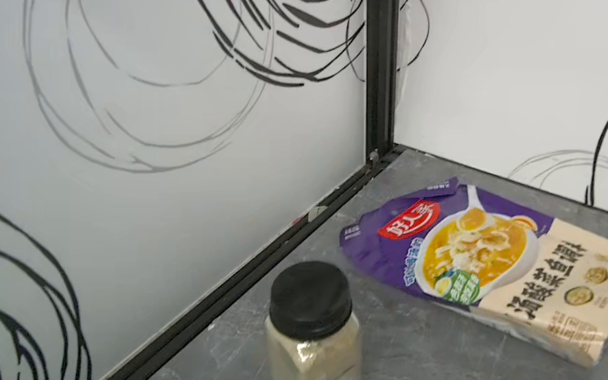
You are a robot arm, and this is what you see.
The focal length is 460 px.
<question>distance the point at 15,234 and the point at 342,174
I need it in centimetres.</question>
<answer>~35.9 cm.</answer>
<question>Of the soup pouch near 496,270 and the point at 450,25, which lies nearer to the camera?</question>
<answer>The soup pouch near 496,270.</answer>
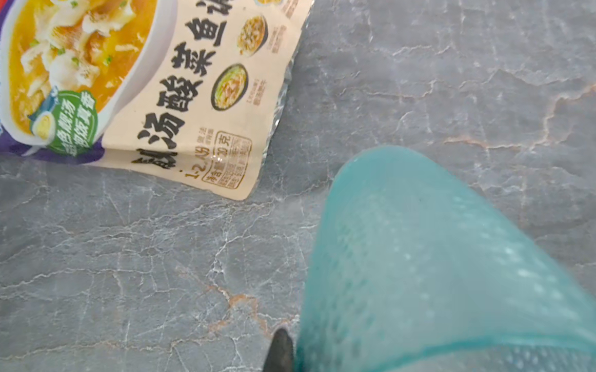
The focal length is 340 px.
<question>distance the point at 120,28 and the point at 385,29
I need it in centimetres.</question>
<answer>~17.8 cm.</answer>
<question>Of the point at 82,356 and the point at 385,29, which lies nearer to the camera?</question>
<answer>The point at 82,356.</answer>
